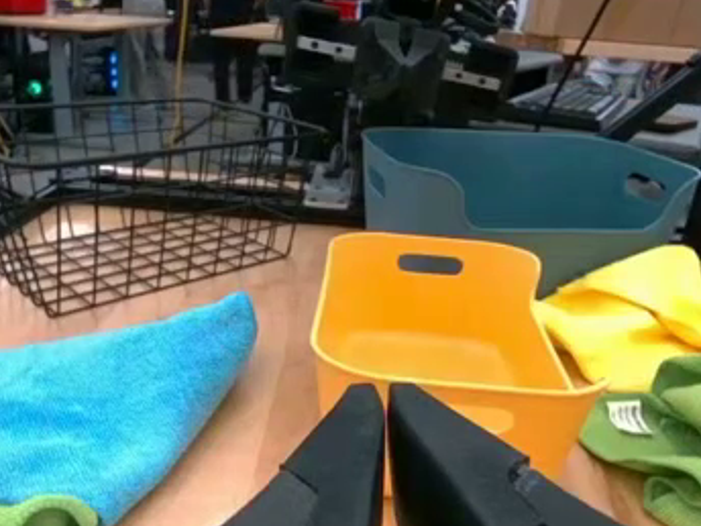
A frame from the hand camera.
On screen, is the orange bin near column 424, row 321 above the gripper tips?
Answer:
yes
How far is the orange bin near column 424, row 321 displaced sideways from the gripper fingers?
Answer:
right: 6.5 cm
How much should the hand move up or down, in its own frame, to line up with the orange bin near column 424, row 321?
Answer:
down: 12.1 cm
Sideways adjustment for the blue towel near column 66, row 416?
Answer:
left: 15.1 cm
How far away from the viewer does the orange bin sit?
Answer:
49.5 cm
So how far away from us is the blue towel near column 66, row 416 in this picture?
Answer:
35.9 cm
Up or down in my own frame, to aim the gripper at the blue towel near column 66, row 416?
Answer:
down
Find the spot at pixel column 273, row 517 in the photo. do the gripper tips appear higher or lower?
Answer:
higher
